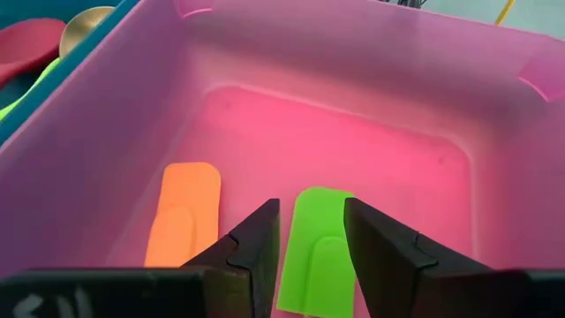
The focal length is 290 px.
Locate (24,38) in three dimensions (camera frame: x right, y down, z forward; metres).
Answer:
(-0.173, -0.081, 0.188)

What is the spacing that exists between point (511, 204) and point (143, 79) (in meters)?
0.18

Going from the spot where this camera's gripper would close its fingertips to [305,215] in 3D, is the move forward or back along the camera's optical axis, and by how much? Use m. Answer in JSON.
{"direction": "forward", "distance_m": 0.032}

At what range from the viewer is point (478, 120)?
0.519 ft

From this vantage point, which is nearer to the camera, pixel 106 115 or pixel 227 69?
pixel 106 115

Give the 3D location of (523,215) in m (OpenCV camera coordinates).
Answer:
(0.107, 0.025, 0.126)

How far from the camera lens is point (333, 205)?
14.5cm

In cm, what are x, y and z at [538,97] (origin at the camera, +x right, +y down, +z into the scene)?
(12.1, -3.0, 13.5)

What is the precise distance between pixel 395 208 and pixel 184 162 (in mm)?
119

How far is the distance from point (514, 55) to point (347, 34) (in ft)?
0.26

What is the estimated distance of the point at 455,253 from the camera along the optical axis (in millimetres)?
63

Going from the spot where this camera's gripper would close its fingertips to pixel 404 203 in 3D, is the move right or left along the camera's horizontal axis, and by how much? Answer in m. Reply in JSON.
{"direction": "right", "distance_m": 0.055}

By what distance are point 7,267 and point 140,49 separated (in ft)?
0.32

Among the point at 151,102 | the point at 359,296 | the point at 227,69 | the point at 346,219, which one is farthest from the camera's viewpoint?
the point at 227,69

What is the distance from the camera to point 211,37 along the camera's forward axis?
0.17m

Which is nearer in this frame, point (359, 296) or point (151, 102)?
point (359, 296)

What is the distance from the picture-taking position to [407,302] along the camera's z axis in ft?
0.20

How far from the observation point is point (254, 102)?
0.18 metres

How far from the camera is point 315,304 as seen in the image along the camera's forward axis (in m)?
0.12

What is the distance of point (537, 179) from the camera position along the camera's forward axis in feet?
0.41

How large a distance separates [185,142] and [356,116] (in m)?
0.10

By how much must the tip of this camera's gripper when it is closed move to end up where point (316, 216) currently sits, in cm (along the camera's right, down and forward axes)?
(0.6, 1.0, 3.2)

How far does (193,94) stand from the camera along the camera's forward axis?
17.9cm

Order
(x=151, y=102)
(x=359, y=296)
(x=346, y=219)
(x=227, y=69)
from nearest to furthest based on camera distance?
(x=346, y=219) < (x=359, y=296) < (x=151, y=102) < (x=227, y=69)

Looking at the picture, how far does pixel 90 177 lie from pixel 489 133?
199mm

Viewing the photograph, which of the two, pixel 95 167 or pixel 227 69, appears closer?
pixel 95 167

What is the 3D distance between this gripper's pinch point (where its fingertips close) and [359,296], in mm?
51
